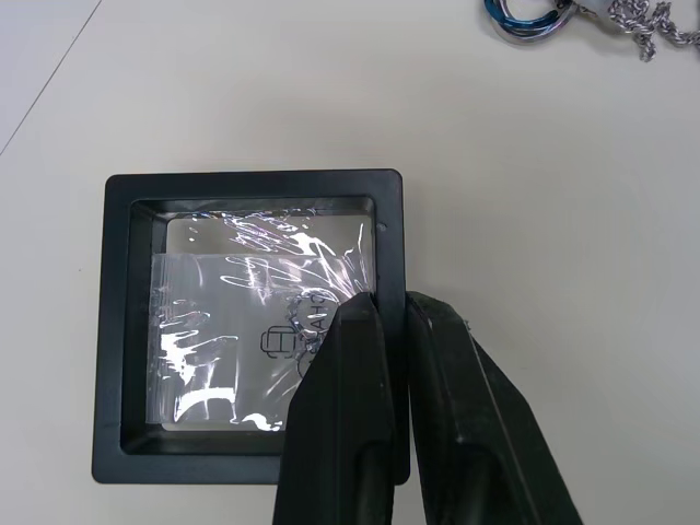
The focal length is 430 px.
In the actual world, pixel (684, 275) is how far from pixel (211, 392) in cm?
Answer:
11.2 centimeters
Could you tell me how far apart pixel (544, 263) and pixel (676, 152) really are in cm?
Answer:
4.1 centimeters
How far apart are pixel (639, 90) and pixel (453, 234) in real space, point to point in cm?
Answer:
5.8 centimeters
